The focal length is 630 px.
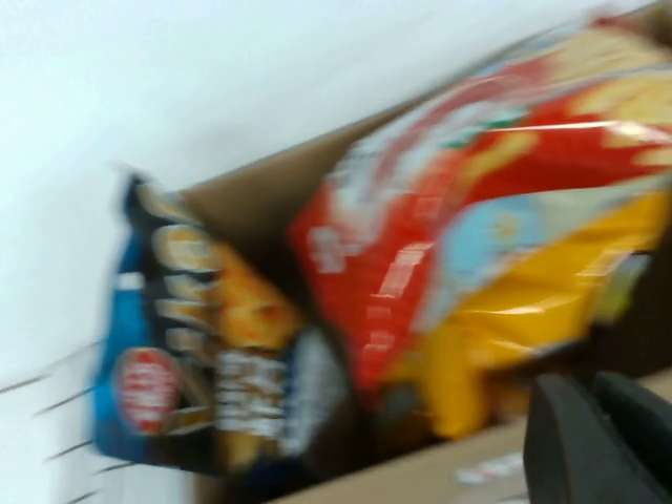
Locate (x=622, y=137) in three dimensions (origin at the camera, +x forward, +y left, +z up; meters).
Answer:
(0.272, -0.123, 0.052)

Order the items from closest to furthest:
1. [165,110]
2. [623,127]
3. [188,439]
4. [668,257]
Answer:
[623,127] → [188,439] → [668,257] → [165,110]

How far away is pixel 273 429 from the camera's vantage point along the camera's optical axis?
0.334 m

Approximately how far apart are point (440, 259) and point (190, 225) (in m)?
0.144

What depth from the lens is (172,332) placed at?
32.5 cm

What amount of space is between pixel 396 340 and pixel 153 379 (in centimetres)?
12.4

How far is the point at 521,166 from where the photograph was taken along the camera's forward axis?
0.936ft

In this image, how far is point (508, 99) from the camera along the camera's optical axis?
0.308 metres

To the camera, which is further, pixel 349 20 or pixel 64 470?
pixel 64 470

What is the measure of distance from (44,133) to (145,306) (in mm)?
163

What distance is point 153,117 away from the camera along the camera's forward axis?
0.422 m

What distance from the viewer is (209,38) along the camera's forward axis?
386 millimetres

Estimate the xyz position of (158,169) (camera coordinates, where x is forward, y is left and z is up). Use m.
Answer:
(0.449, 0.123, 0.064)

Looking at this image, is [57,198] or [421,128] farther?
[57,198]

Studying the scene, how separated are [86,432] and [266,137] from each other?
297 millimetres

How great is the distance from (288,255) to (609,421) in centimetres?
38.5

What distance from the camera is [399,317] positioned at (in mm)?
302

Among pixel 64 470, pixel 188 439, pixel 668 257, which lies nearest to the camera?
pixel 188 439

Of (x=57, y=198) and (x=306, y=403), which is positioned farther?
(x=57, y=198)

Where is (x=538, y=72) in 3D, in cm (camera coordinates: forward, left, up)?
(31.7, -10.2, 9.3)

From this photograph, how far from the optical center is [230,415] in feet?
1.063

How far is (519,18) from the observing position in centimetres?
40.5

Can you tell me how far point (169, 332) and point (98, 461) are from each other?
0.243 meters
